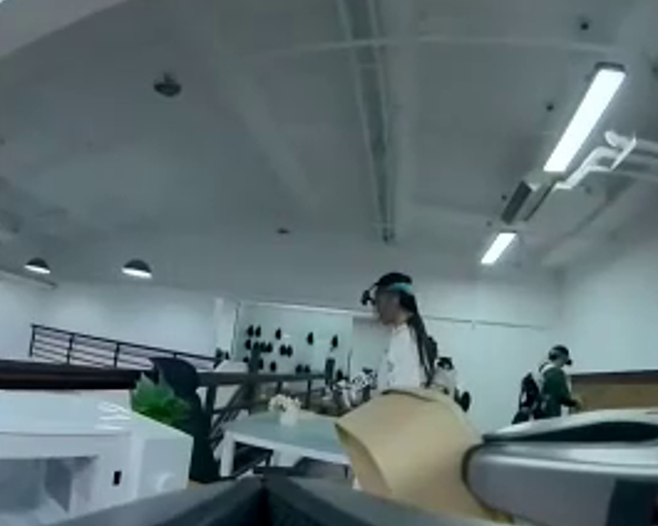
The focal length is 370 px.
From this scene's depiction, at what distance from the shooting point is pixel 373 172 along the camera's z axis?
398.8 centimetres

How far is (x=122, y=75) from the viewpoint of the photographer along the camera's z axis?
267.5 centimetres

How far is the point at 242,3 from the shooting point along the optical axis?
7.166 ft

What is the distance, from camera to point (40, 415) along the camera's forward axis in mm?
385

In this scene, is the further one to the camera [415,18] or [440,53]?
[440,53]

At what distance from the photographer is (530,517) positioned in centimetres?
11.7

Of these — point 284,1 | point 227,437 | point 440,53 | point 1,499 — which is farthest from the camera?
point 440,53

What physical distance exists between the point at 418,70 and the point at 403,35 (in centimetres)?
39.9

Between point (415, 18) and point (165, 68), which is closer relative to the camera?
point (415, 18)

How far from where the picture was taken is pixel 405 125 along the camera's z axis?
326.2cm

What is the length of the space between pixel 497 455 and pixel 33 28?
1.626 m

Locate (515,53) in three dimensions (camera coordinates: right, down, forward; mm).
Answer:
(1331, -1450, 2403)

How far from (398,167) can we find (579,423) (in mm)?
3947

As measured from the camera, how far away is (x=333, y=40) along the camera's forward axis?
2.488m

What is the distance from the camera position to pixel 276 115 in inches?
128.37

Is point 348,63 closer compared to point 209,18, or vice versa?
point 209,18

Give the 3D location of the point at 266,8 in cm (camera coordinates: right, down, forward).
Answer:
(-34.9, -170.4, 223.0)

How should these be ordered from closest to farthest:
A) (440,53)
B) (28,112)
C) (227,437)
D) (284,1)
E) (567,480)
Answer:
(567,480)
(227,437)
(284,1)
(440,53)
(28,112)

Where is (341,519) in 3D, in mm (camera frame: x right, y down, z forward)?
(5, 61, 79)

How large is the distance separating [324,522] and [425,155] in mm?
3903

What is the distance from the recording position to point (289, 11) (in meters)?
2.250

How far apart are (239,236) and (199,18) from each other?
343.8cm
